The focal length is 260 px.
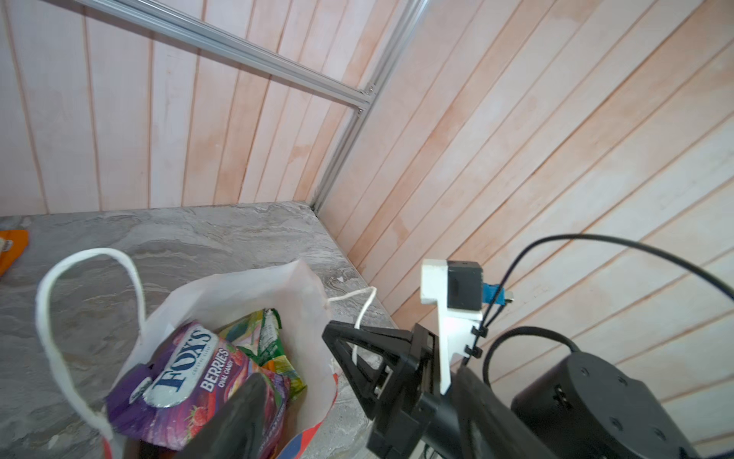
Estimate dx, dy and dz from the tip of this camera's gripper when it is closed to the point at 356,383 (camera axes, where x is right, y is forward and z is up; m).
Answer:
(-0.002, 0.135, -0.071)

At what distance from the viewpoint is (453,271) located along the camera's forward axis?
0.193m

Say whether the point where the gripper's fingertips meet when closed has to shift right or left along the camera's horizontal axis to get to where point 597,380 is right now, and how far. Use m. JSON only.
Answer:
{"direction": "right", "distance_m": 0.147}

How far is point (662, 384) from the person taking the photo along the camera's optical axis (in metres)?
0.467

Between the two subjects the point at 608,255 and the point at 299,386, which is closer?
the point at 299,386

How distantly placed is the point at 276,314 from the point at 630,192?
64.3cm

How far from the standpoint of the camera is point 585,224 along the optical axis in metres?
0.505

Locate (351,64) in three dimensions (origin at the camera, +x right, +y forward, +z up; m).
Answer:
(-0.021, 0.655, 0.411)

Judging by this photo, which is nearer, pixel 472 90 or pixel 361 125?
pixel 472 90

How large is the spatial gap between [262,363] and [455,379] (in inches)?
12.29

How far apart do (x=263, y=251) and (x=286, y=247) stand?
0.228ft

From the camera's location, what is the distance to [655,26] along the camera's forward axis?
41.7 centimetres

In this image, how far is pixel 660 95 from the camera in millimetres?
423

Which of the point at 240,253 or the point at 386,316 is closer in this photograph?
the point at 240,253

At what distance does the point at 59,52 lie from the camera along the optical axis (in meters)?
0.361

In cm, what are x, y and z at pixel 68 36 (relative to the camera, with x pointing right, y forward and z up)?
(-40.5, 35.8, 26.2)

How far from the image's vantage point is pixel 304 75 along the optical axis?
1.812 ft

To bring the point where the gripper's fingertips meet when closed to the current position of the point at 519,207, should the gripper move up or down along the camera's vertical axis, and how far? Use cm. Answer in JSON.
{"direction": "up", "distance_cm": 11.2}

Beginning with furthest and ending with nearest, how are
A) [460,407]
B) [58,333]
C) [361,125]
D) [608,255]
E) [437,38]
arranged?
[361,125] → [437,38] → [608,255] → [58,333] → [460,407]

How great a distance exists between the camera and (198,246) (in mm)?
584

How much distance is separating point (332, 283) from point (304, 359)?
37.3 centimetres

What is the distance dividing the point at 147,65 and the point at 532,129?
2.381ft

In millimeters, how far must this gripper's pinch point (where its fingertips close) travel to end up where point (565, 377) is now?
144

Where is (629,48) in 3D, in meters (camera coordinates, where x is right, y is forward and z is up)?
(0.458, 0.437, 0.299)

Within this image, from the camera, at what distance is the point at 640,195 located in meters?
0.453

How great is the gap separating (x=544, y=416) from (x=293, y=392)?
0.898 feet

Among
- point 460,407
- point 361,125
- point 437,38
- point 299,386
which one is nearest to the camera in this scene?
point 460,407
